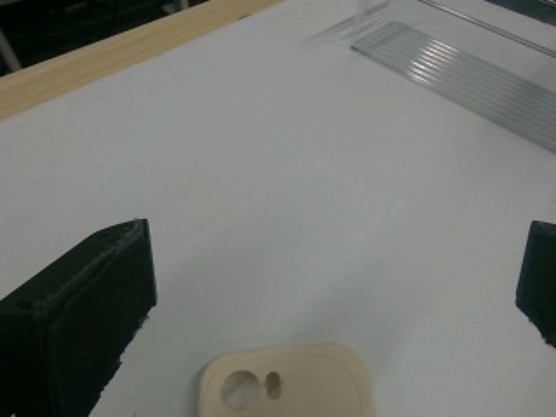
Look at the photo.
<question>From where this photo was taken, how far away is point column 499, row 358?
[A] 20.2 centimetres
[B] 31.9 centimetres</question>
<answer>[A]</answer>
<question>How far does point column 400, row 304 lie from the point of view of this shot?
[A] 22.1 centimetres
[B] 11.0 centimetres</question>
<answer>[A]</answer>
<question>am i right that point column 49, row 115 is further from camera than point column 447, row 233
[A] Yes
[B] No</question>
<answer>[A]</answer>
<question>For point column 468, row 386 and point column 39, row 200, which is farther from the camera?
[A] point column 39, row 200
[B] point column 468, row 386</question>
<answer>[A]</answer>
